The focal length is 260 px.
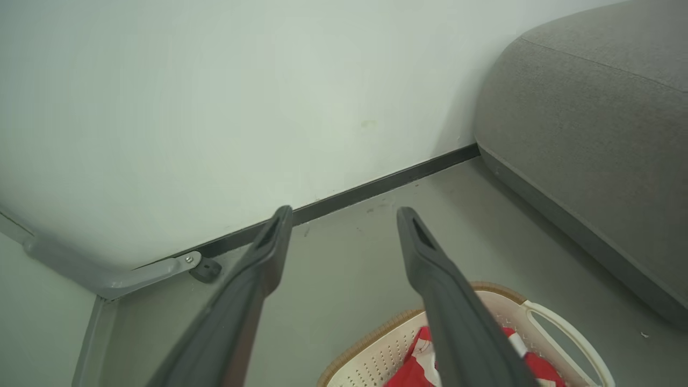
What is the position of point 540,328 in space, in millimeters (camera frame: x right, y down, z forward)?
(242, 153, 312)

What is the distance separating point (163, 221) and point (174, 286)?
0.164m

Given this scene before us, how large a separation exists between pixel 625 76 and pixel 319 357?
0.609 meters

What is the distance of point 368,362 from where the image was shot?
13.07 inches

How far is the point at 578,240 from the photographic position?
44.8cm

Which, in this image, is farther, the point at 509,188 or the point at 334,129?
the point at 509,188

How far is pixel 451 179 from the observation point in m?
0.676

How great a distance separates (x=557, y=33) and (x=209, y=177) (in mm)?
657

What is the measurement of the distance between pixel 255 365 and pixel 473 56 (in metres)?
0.710

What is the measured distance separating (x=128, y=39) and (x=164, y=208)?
294 millimetres

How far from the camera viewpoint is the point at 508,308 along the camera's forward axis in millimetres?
340

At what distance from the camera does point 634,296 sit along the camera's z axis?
42.2cm

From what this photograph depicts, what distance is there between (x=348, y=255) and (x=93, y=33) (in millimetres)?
536

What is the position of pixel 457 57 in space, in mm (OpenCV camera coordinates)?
(221, -290, 504)

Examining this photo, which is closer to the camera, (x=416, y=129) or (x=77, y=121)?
(x=77, y=121)

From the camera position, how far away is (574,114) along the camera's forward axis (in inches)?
14.74

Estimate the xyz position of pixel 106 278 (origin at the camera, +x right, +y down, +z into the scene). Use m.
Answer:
(-0.478, 0.147, 0.502)

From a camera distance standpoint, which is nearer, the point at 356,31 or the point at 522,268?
the point at 356,31

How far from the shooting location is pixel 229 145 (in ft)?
1.539

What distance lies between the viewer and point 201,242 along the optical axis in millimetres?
591

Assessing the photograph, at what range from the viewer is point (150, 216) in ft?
1.656

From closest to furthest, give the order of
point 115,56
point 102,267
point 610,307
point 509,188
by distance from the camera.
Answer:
point 115,56 → point 610,307 → point 102,267 → point 509,188

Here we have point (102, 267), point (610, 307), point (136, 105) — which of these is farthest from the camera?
point (102, 267)
